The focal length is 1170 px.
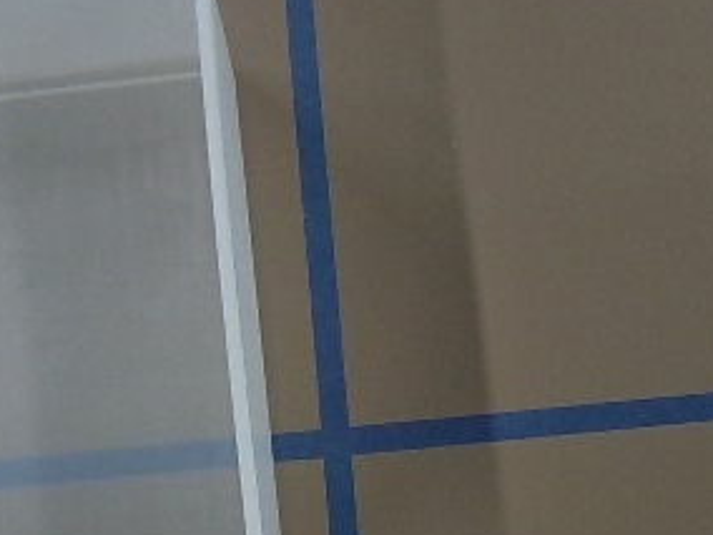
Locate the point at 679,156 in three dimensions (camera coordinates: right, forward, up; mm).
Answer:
(117, 422, 40)

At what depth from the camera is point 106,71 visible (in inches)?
17.26

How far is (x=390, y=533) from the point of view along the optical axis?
1.319 ft

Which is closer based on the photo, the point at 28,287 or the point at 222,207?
the point at 222,207

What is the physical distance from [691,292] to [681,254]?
1.4 cm

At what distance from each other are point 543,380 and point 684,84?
12.0cm

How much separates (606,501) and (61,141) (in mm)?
234

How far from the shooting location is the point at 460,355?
41.3 cm

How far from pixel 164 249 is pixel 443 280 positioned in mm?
101

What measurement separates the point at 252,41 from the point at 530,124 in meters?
0.106

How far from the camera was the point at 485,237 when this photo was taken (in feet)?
1.380

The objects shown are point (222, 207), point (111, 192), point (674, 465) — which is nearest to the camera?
point (222, 207)

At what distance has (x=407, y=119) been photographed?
43.1 cm

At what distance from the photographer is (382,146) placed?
429 millimetres

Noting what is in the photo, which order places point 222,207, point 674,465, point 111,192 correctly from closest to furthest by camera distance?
point 222,207 < point 674,465 < point 111,192

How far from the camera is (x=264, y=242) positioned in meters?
0.425

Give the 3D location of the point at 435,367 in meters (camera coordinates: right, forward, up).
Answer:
(0.028, 0.412, -0.036)

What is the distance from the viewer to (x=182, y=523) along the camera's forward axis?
406 mm

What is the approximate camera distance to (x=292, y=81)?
43.6 centimetres

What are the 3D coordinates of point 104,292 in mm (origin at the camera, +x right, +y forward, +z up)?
(-90, 424, -9)
